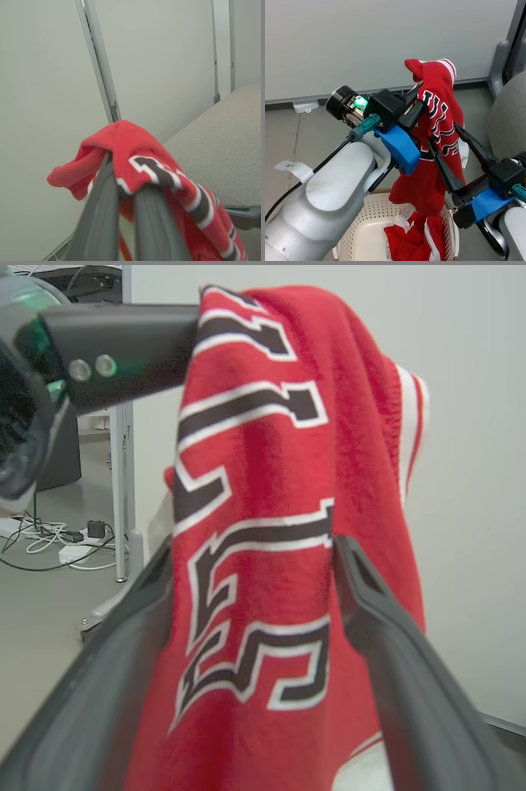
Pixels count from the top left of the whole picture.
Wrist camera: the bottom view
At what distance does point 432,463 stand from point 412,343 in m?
0.19

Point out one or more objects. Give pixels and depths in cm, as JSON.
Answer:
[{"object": "hanging jersey", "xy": [252, 484], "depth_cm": 9.4}]

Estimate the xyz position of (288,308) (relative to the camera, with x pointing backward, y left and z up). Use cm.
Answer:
(-9.9, -0.7, 6.1)

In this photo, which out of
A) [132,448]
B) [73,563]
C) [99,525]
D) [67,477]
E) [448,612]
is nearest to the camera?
[448,612]

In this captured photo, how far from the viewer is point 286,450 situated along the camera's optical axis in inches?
3.60

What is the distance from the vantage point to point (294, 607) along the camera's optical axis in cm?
10.4

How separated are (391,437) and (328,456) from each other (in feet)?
0.13

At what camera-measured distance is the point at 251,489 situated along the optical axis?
0.09 meters

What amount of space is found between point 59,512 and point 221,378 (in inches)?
73.42

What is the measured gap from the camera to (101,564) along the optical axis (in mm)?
1229

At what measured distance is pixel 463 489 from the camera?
0.58 metres

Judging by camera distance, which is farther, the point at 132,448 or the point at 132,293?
the point at 132,448

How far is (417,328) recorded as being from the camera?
54.5cm

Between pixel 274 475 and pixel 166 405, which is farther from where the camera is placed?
pixel 166 405

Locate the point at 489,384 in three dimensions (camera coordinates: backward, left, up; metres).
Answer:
(-0.526, -0.339, 0.215)

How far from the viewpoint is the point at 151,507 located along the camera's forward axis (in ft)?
2.94

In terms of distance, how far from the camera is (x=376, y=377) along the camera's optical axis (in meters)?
0.12

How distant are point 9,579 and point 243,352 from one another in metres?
1.28
